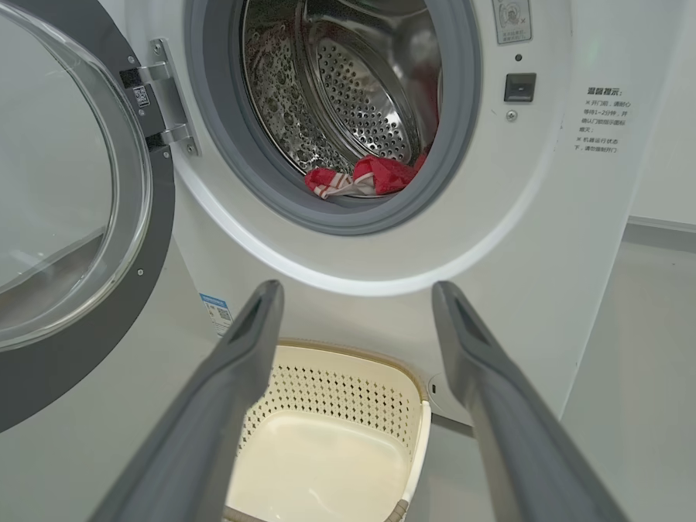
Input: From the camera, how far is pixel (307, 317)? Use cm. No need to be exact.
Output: 51
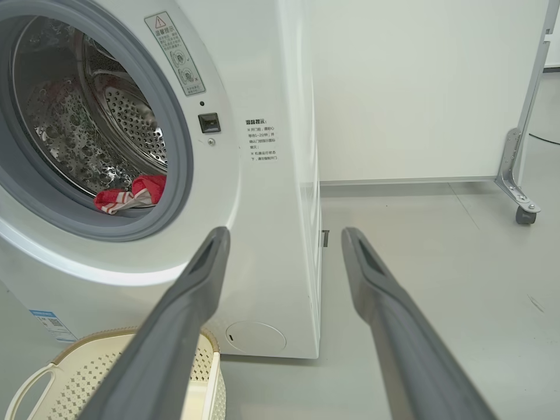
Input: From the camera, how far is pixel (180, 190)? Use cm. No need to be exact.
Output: 34
